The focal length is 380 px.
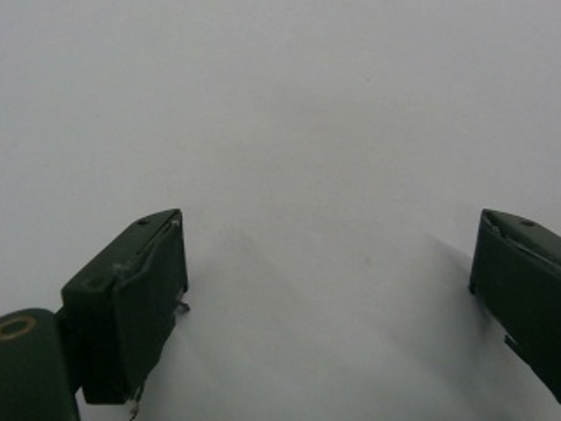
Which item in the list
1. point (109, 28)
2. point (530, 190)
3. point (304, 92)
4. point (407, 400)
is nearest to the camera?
point (407, 400)

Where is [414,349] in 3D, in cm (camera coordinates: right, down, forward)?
(3.4, 3.5, 9.4)

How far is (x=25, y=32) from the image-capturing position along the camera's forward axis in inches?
6.40

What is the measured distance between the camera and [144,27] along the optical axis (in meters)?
0.16

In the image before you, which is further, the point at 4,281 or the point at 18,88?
the point at 18,88

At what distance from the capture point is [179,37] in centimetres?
15.8

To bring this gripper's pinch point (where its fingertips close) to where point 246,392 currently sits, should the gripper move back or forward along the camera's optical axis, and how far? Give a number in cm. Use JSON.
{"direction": "back", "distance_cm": 2.0}

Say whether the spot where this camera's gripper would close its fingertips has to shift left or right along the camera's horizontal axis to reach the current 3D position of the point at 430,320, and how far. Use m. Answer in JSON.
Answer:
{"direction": "right", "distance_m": 0.025}

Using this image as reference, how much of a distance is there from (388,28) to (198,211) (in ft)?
0.36

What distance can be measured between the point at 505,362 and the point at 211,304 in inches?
3.02

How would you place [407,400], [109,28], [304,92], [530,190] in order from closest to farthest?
[407,400], [530,190], [304,92], [109,28]

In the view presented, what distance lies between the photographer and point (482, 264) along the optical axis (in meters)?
0.08

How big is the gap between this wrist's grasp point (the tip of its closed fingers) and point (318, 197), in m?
0.01

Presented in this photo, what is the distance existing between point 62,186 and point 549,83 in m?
0.18

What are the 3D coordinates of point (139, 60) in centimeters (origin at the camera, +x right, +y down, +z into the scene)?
(-5.5, -5.9, 15.1)

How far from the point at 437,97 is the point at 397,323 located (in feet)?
0.28

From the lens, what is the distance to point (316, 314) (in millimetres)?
100

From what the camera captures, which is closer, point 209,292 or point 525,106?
point 209,292

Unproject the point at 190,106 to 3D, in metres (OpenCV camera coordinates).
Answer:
(-0.032, -0.038, 0.139)

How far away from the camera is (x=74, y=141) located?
0.13m

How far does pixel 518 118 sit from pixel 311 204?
0.271ft

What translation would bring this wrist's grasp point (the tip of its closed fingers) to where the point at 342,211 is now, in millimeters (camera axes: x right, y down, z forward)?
(5, -6, 3)

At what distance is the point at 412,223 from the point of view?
11.2cm

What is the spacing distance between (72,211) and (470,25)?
6.65 inches

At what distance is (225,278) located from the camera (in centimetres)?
10.6

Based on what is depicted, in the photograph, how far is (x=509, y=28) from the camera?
156mm
